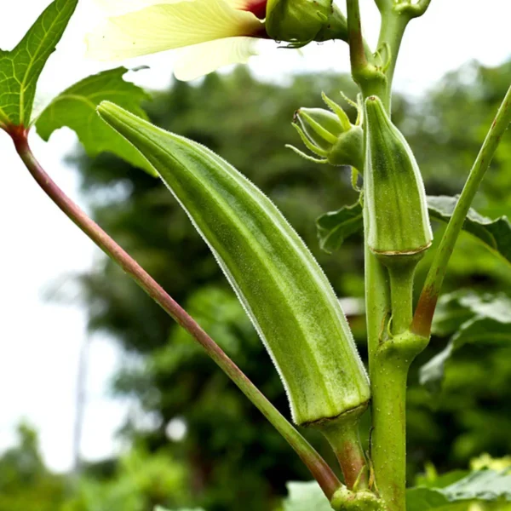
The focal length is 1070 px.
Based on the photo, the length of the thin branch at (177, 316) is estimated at 15.3 cm.
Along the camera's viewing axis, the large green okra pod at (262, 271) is 33.5 cm out.
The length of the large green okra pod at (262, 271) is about 12.6 cm.
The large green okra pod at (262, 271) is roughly 2.5 cm across.
